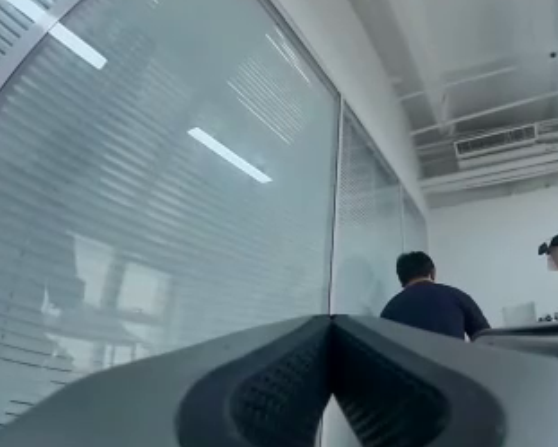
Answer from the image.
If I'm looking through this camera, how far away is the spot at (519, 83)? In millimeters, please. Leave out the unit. 1884
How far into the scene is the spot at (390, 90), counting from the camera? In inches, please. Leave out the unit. 92.9
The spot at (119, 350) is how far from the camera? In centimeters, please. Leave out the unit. 48.8
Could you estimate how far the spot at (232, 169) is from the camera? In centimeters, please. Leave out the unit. 75.8
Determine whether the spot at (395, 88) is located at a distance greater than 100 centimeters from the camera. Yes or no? Yes
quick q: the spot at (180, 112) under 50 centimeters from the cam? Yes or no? No
